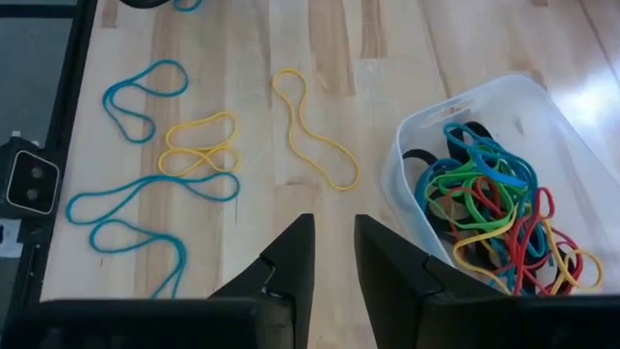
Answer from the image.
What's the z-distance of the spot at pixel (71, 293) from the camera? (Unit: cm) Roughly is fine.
26
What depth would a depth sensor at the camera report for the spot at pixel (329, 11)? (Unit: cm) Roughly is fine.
38
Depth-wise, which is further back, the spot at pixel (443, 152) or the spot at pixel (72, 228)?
spot at pixel (443, 152)
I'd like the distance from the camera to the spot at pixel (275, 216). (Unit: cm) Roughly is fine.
29
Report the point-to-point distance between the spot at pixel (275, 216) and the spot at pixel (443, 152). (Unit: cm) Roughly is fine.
17
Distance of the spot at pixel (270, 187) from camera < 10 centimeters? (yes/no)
No.
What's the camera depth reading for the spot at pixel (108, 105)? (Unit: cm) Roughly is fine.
32
